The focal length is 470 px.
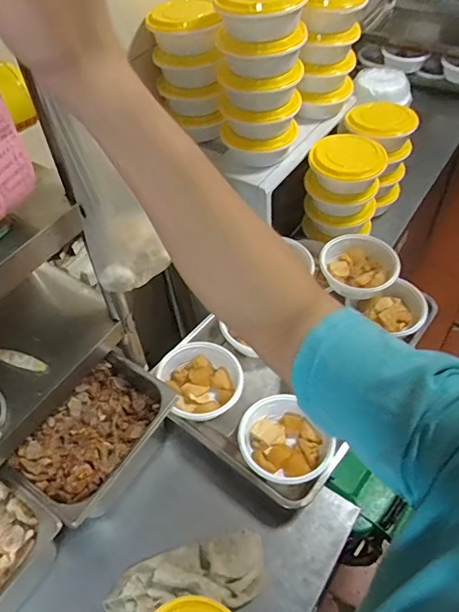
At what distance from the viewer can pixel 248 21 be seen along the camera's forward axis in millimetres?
915

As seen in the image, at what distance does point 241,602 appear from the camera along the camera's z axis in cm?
73.2

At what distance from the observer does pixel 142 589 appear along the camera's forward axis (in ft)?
2.450

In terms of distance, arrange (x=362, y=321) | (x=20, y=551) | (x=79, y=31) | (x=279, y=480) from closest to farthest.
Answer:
(x=79, y=31) < (x=362, y=321) < (x=20, y=551) < (x=279, y=480)

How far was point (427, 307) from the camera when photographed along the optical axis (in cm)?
107.2

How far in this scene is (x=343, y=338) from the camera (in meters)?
0.351

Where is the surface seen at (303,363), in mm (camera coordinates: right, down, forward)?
(56, 44, 361)

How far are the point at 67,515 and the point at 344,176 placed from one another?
0.893 metres

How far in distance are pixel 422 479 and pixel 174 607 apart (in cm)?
57.3

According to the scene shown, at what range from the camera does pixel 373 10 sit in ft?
7.901

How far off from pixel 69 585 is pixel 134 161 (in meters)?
0.781

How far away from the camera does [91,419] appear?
2.788 ft

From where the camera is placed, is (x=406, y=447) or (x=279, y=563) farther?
(x=279, y=563)

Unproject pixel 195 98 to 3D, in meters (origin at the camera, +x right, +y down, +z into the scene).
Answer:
(-0.078, -0.470, 1.077)

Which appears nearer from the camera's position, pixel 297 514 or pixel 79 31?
pixel 79 31

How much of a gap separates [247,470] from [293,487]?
8.9 centimetres

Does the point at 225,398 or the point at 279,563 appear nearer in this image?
the point at 279,563

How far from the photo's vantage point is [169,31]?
995 millimetres

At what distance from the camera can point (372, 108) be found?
4.051 feet

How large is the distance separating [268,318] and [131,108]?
0.608 ft

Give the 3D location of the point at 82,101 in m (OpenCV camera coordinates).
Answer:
(-0.070, -0.096, 0.224)

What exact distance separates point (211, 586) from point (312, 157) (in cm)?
92.1

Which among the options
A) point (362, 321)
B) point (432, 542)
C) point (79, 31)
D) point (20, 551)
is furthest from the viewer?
point (20, 551)
